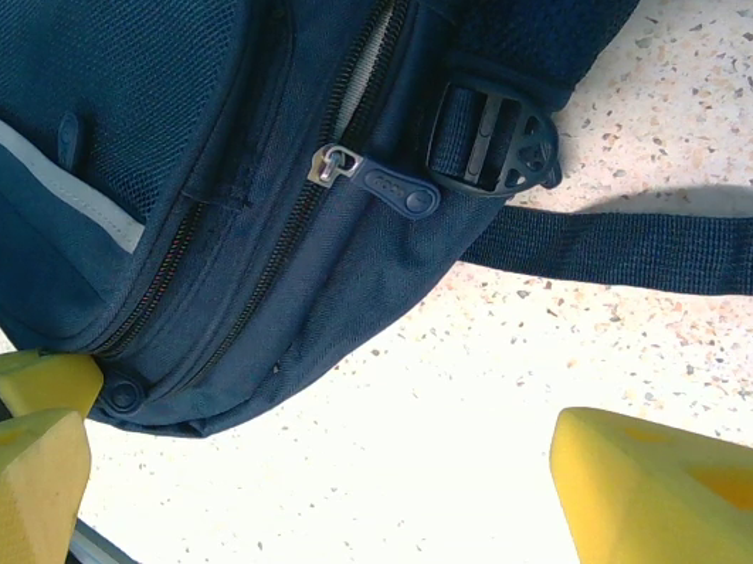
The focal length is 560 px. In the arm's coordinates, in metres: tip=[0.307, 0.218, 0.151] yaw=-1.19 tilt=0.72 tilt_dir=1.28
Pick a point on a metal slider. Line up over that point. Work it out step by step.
Metal slider: at (336, 163)
Spot straight below the gripper: (529, 308)
Error right in the image: about -0.035 m
Error up in the image: about 0.051 m
Image right, in the arm's axes = (cos(yaw), sin(yaw)) = (cos(-1.19), sin(-1.19)) = (0.372, -0.928)
Image up, in the arm's axes = (-sin(yaw), cos(yaw)) = (0.928, 0.372)
Move = error right * image right + error up * image up = -0.035 * (0.372, -0.928) + 0.051 * (0.928, 0.372) = (0.034, 0.051) m
New position = tip + move = (0.307, 0.218) + (0.034, 0.051) = (0.341, 0.269) m
Length of the move = sqrt(0.034^2 + 0.051^2) = 0.061 m
Already lined up (within 0.02 m)? 0.061 >= 0.02, so no
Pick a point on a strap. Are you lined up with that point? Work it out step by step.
Strap: at (620, 250)
Spot straight below the gripper: (529, 308)
Error right in the image: about 0.031 m
Error up in the image: about 0.023 m
Image right, in the arm's axes = (cos(yaw), sin(yaw)) = (cos(-1.19), sin(-1.19)) = (0.372, -0.928)
Image up, in the arm's axes = (-sin(yaw), cos(yaw)) = (0.928, 0.372)
Move = error right * image right + error up * image up = 0.031 * (0.372, -0.928) + 0.023 * (0.928, 0.372) = (0.033, -0.020) m
New position = tip + move = (0.307, 0.218) + (0.033, -0.020) = (0.340, 0.198) m
Length of the move = sqrt(0.033^2 + (-0.020)^2) = 0.039 m
Lined up (within 0.02 m)? 0.039 >= 0.02, so no
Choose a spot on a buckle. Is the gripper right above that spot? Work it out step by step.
Buckle: at (492, 146)
Spot straight below the gripper: (529, 308)
Error right in the image: about 0.004 m
Error up in the image: about 0.054 m
Image right, in the arm's axes = (cos(yaw), sin(yaw)) = (cos(-1.19), sin(-1.19)) = (0.372, -0.928)
Image up, in the arm's axes = (-sin(yaw), cos(yaw)) = (0.928, 0.372)
Move = error right * image right + error up * image up = 0.004 * (0.372, -0.928) + 0.054 * (0.928, 0.372) = (0.052, 0.016) m
New position = tip + move = (0.307, 0.218) + (0.052, 0.016) = (0.359, 0.234) m
Length of the move = sqrt(0.052^2 + 0.016^2) = 0.054 m
Lined up (within 0.02 m)? 0.054 >= 0.02, so no
